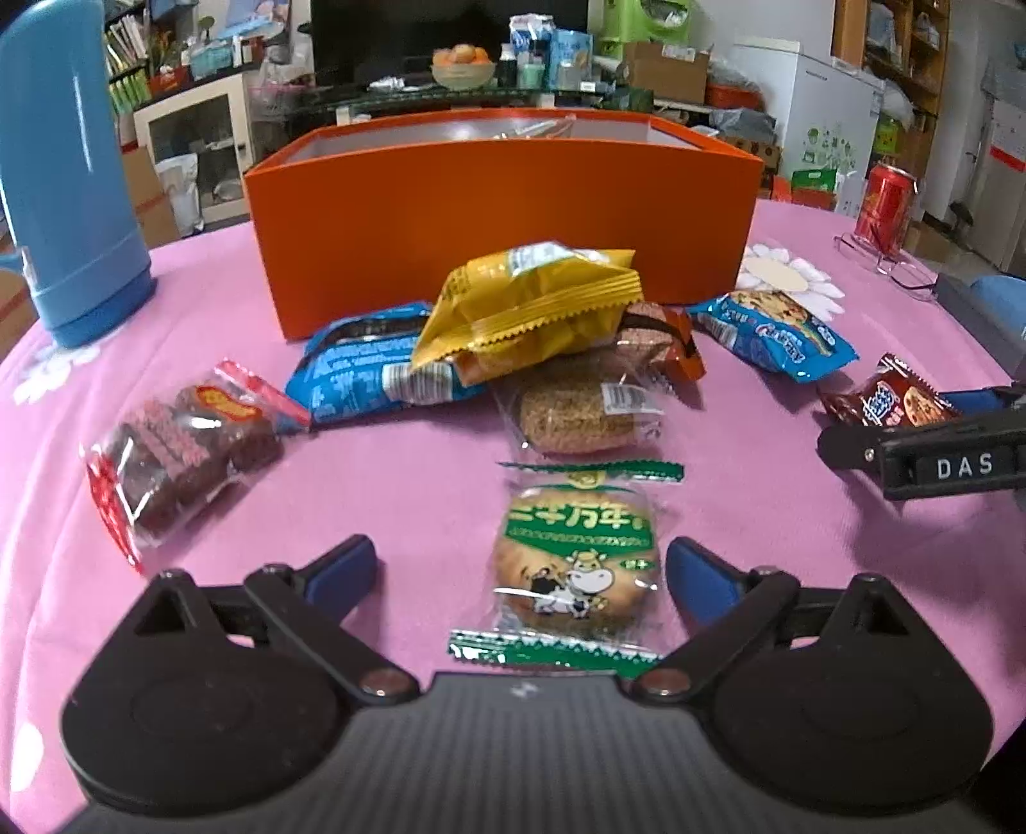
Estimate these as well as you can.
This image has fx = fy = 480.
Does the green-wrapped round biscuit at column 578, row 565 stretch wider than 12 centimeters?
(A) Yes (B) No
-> B
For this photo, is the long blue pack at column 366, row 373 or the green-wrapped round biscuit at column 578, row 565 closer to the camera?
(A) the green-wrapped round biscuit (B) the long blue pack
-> A
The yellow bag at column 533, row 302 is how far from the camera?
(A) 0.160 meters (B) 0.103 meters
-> A
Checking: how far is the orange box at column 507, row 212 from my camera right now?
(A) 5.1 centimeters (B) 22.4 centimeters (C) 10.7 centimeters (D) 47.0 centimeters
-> B
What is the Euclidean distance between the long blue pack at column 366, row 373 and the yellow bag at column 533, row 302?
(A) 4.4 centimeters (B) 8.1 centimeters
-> B
